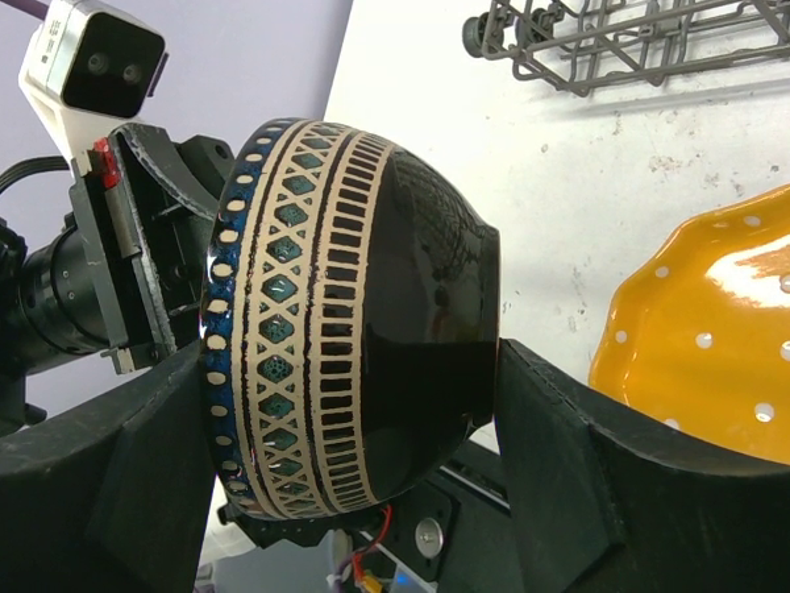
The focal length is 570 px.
Q1. Suppose a fan blew on the scalloped orange plate @ <765, 349> from the side that faces away from the centre of the picture. Which way would it get pushed, left or right?
A1. Left

Q2. Which way should the camera pan to bring the scalloped orange plate @ <765, 349> to the centre of the view, right or left?
A2. Right

